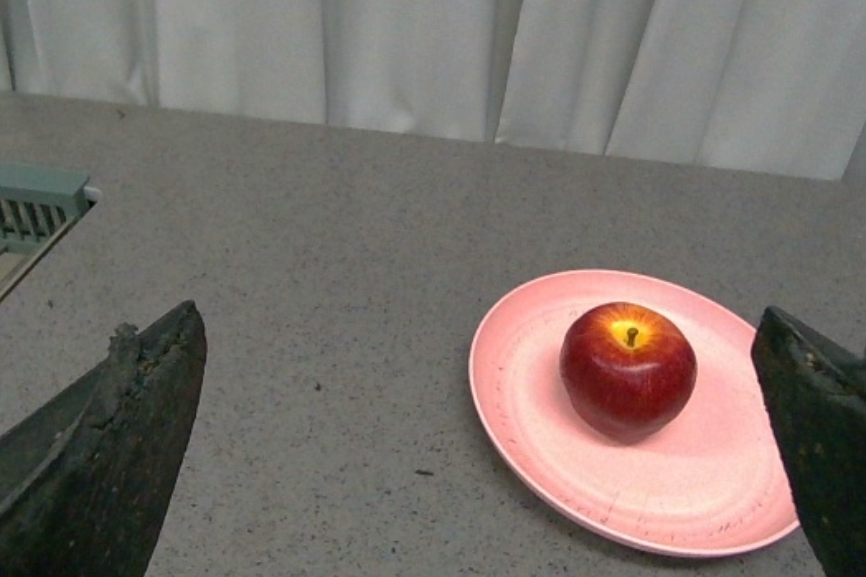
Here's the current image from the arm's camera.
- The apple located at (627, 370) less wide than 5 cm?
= Nope
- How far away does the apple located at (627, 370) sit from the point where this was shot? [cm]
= 38
